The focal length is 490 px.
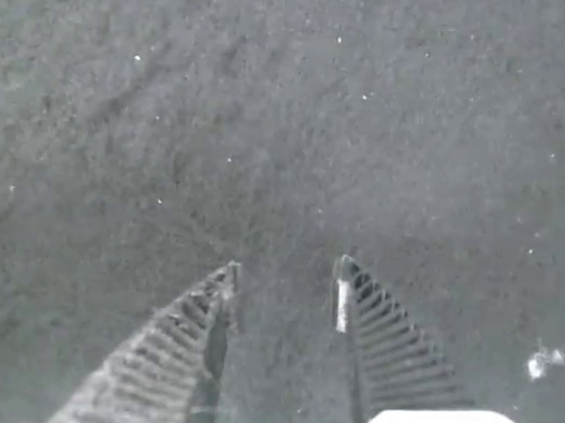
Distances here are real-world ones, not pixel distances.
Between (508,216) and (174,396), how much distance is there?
0.11m

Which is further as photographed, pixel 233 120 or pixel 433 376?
pixel 233 120

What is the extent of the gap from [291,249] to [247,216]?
0.055 ft

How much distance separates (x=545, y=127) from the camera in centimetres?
14.6

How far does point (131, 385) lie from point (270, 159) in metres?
0.08

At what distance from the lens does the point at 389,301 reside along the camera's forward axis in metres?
0.11

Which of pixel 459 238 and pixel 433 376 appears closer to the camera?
pixel 433 376

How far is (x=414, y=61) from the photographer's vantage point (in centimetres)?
14.5

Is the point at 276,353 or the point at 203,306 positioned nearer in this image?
the point at 203,306

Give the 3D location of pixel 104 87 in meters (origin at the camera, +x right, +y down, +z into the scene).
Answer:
(-0.053, -0.037, 0.146)

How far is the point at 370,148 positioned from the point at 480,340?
0.07 m

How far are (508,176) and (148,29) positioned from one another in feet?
0.38

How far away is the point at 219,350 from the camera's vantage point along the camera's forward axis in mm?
107

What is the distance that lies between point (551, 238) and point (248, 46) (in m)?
0.11

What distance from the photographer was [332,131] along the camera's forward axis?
0.15 m

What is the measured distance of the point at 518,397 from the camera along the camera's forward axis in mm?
150

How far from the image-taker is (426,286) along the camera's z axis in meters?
0.15

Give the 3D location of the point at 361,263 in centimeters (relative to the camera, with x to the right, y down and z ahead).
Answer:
(2.4, 1.6, 14.8)

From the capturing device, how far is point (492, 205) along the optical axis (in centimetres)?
14.7

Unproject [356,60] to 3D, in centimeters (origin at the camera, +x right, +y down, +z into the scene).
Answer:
(2.2, -4.5, 14.5)

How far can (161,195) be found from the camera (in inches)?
5.80
